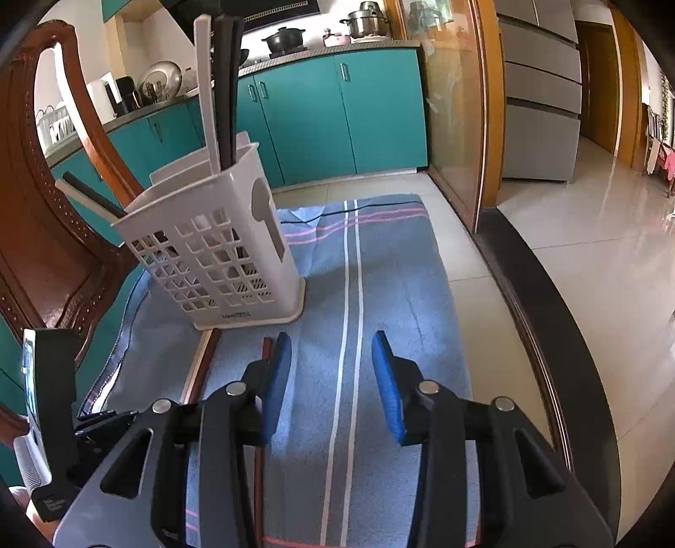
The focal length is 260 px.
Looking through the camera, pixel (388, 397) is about 8.2 cm away.
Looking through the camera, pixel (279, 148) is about 132.2 cm away.
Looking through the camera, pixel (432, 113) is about 110.8 cm away.
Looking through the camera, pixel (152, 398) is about 20.4 cm away.
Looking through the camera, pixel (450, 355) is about 17.4 cm away.
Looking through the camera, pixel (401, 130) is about 124.7 cm away.
